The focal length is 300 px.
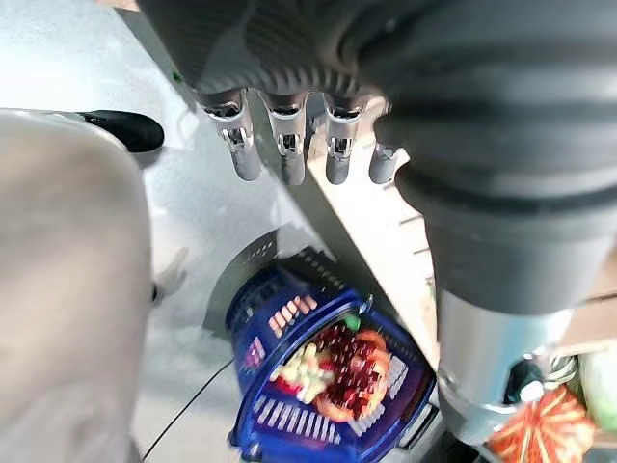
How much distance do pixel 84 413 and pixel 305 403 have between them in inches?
22.85

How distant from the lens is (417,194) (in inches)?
2.53

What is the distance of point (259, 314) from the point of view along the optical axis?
57.9 cm

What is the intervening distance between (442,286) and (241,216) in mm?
655

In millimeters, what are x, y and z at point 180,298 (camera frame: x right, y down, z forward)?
(-308, 110, 704)

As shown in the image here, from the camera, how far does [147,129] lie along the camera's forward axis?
1.835ft

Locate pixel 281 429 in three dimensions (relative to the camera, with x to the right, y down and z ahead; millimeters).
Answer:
(-59, 318, 544)

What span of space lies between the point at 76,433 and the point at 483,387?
0.464 ft

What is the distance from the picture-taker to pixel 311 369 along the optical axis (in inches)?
23.46

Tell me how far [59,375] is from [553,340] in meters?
0.15

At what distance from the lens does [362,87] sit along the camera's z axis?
0.06 metres

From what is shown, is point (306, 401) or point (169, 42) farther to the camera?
point (306, 401)

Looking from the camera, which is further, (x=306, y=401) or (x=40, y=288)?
(x=306, y=401)

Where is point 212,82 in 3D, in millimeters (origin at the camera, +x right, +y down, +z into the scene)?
(-28, -47, 85)

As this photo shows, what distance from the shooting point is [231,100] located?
112 mm

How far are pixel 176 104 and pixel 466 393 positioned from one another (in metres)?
0.65

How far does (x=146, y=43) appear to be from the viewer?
20.53 inches

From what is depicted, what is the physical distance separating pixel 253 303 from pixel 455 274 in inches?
22.95

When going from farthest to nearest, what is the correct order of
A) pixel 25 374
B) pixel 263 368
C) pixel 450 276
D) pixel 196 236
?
pixel 196 236
pixel 263 368
pixel 25 374
pixel 450 276

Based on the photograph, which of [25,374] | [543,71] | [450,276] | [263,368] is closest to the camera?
[543,71]

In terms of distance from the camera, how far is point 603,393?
0.54m

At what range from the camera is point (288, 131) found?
15.0 cm

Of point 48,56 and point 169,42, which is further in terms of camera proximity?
point 48,56
